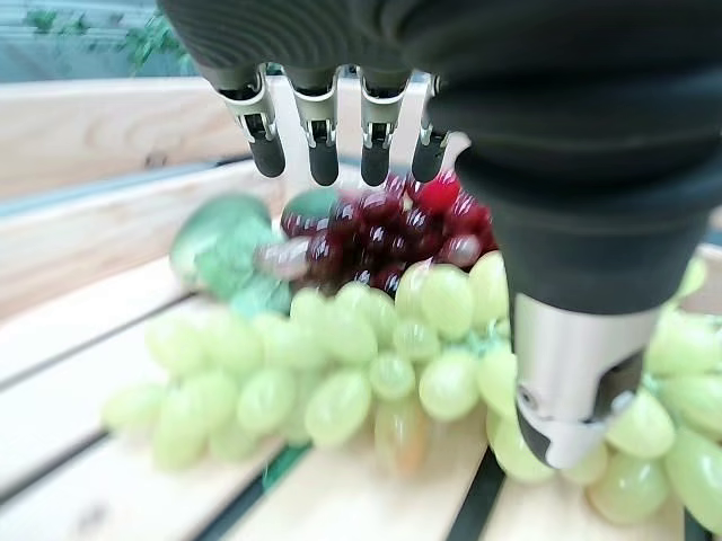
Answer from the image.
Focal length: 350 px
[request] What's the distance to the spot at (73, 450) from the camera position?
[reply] approximately 14.9 cm
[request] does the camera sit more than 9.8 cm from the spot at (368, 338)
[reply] yes
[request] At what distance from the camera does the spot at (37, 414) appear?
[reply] approximately 16.1 cm
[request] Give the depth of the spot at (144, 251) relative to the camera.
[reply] approximately 27.0 cm
